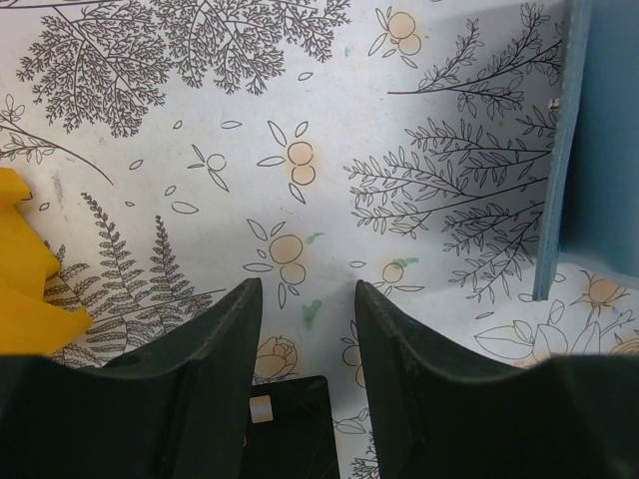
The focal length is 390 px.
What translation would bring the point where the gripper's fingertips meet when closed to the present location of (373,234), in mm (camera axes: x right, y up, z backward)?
(26, 22, -3)

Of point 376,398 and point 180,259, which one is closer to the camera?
point 376,398

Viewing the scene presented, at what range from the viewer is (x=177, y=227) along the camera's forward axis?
14.8 cm

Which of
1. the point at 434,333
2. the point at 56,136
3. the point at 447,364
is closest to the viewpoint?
the point at 447,364

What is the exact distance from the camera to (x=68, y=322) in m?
0.12

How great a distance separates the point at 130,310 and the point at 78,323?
3.1 cm

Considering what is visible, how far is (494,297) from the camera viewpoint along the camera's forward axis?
0.519 feet

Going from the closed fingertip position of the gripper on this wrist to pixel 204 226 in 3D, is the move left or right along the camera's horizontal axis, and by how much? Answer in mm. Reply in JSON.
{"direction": "left", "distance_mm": 39}

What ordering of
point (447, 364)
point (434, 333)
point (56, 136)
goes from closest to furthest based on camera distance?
point (447, 364) → point (434, 333) → point (56, 136)

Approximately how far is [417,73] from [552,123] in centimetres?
5.8

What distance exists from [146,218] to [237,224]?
0.112 feet

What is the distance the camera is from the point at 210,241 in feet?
0.49

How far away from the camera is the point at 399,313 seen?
0.351ft

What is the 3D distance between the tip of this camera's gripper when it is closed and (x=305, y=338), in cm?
2.1

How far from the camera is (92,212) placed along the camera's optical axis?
14.5cm

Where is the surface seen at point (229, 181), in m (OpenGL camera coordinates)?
(-0.031, 0.023, -0.147)

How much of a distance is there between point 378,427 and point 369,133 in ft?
0.34

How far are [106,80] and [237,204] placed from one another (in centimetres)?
6.5

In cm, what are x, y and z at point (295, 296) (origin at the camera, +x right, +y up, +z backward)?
(-0.7, -2.1, -15.3)

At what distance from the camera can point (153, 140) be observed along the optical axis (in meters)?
0.14

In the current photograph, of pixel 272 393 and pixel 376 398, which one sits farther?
pixel 272 393

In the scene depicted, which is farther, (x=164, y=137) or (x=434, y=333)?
(x=164, y=137)

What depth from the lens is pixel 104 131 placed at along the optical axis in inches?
5.61

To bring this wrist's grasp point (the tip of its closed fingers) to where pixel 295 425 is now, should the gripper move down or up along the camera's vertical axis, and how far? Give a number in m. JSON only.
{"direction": "down", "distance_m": 0.056}

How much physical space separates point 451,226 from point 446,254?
12 millimetres

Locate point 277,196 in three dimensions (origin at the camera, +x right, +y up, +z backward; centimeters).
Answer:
(-1.3, 1.8, -14.9)

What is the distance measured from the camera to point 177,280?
15.0 cm
